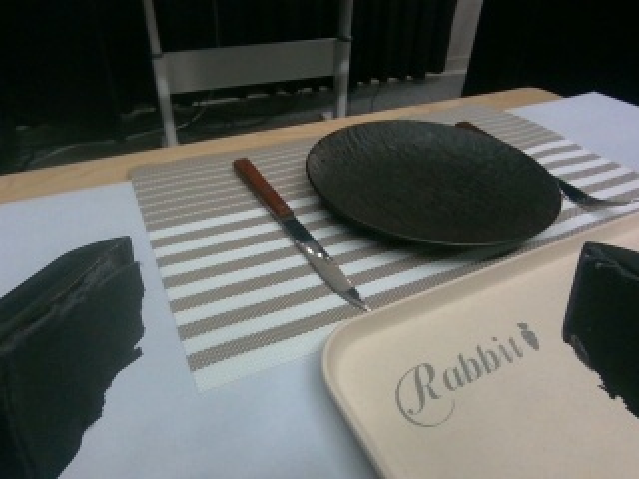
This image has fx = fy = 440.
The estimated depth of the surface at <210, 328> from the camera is 25 cm.
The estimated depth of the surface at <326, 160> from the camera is 38 cm.
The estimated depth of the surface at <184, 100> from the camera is 208 cm.
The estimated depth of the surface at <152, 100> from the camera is 208 cm.
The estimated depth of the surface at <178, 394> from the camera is 22 cm.
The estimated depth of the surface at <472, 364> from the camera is 24 cm.
